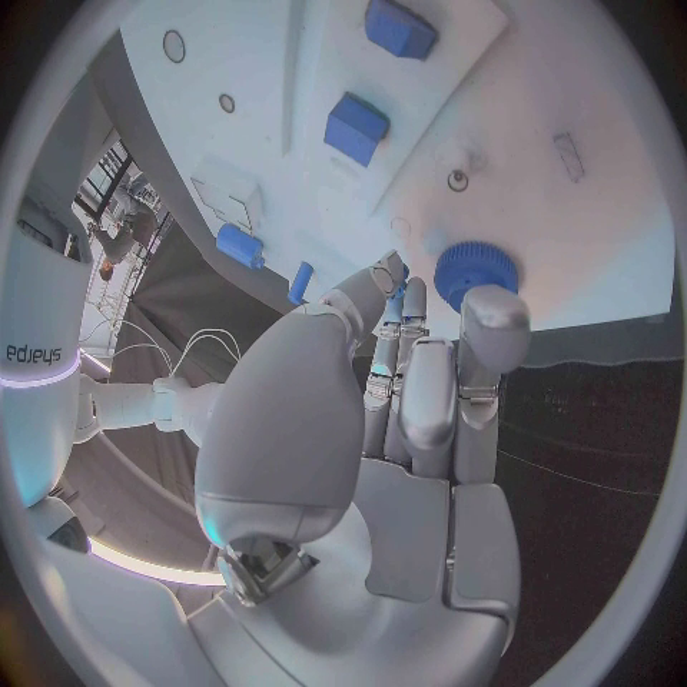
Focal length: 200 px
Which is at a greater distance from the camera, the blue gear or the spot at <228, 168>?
the spot at <228, 168>
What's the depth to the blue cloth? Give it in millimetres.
I can't answer that: there isn't a blue cloth in the photo.
